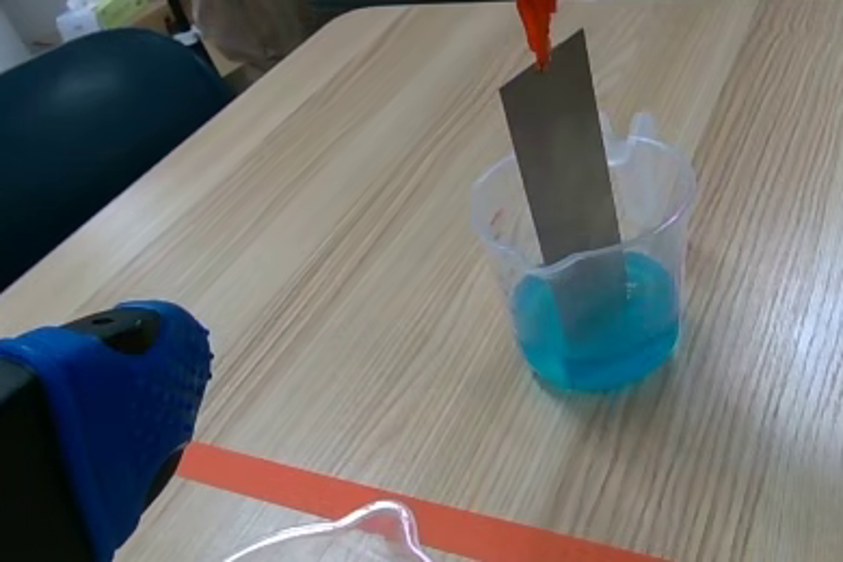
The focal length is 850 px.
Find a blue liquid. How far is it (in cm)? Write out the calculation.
Location: (617, 340)
Endpoints: (521, 345), (676, 307)
Apparent span = sqrt((676 - 521)^2 + (345 - 307)^2) = 160 px
Actual span ≈ 6.9 cm
Depth = focal length * actual span / apparent span = 850 * 6.9 / 160 = 36.7 cm
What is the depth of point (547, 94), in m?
0.318
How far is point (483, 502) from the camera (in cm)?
34.5
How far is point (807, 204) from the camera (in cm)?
45.5
